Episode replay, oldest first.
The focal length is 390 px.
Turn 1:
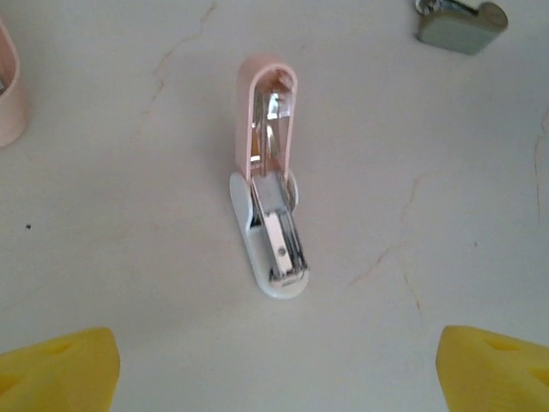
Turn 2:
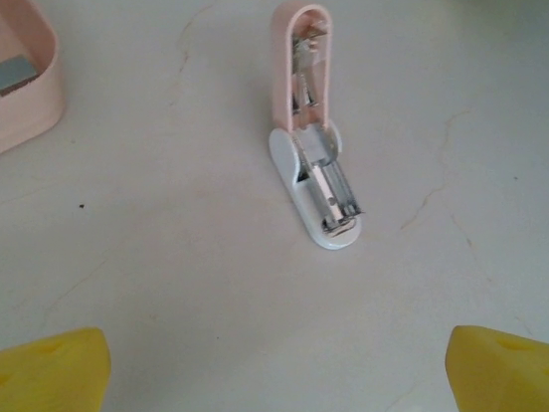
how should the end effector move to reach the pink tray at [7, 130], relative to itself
left: 10.8 cm / up: 3.0 cm / forward: 8.3 cm
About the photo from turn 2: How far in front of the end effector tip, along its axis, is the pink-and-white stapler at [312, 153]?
10.9 cm
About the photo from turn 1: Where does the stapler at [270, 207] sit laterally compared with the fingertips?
left: 0.2 cm
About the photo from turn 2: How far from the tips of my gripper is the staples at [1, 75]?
17.3 cm
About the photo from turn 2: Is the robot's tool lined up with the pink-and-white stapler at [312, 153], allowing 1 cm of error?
no
